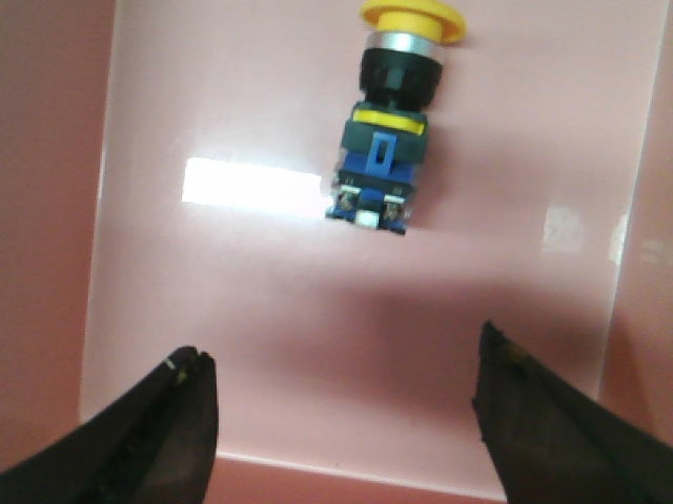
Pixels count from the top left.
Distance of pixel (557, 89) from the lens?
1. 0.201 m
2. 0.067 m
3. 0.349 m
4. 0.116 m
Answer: 1
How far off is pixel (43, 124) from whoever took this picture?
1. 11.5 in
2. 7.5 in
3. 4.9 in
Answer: 2
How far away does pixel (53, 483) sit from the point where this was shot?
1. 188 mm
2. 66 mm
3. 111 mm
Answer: 2
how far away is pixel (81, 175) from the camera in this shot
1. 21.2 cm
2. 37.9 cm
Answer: 1
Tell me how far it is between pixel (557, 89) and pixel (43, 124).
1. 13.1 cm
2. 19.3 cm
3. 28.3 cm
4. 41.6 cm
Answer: 2
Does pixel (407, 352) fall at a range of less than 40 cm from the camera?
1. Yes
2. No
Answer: 1
